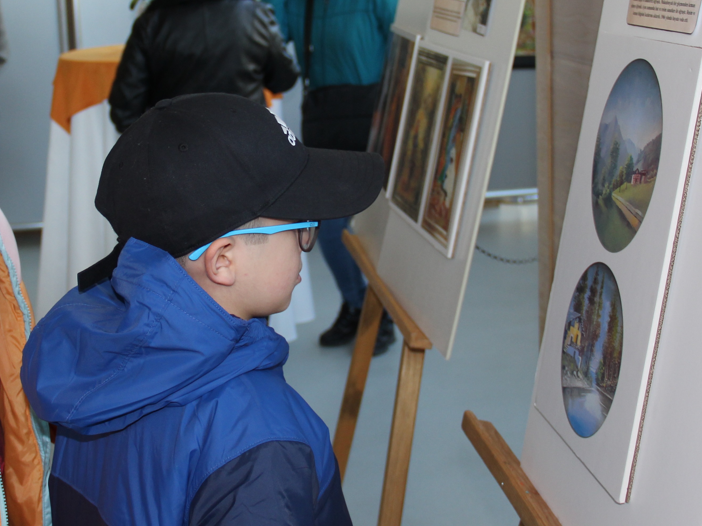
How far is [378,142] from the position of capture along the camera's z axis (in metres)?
2.14

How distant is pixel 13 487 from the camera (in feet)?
4.13

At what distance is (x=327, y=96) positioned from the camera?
3.48m

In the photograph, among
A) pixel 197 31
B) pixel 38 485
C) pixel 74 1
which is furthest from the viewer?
pixel 74 1

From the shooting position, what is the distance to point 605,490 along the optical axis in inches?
41.2

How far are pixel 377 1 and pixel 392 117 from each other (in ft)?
4.62

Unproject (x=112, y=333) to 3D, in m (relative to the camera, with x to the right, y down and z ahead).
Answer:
(-0.21, 0.06, 0.89)

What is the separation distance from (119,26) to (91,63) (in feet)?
5.61

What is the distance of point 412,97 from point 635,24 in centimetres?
85

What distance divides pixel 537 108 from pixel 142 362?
994 mm

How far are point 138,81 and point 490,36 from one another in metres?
1.72

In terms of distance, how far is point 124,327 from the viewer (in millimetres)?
883

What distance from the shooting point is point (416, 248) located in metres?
1.80

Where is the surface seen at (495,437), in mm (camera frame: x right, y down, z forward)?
(188, 229, 1357)

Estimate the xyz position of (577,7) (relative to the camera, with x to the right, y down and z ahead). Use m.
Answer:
(0.35, -0.39, 1.56)

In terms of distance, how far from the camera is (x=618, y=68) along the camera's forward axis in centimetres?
111

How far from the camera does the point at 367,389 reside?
3.32 metres

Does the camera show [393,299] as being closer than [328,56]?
Yes

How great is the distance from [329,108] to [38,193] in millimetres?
2210

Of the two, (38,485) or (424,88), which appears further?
(424,88)

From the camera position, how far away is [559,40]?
1.64 metres

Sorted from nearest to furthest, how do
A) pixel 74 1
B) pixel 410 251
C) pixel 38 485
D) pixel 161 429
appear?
pixel 161 429 < pixel 38 485 < pixel 410 251 < pixel 74 1
